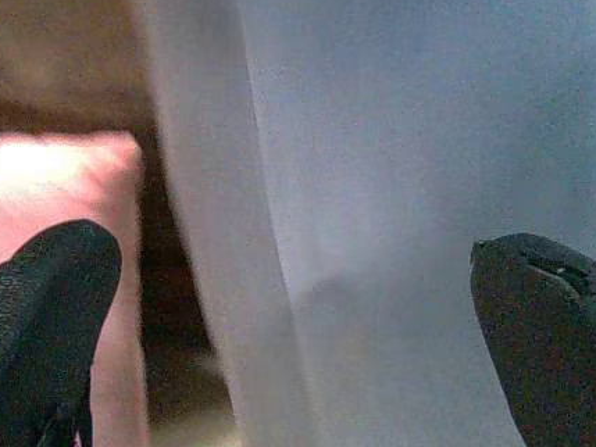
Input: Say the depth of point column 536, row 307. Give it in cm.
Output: 8.4 centimeters.
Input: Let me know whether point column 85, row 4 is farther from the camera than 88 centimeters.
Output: no
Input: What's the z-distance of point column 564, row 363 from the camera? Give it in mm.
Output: Its depth is about 77 millimeters.
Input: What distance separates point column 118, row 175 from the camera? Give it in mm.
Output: I'd estimate 334 millimeters.
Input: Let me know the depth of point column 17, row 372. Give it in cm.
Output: Estimated at 6.1 centimeters.
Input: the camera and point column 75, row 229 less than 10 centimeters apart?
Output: yes
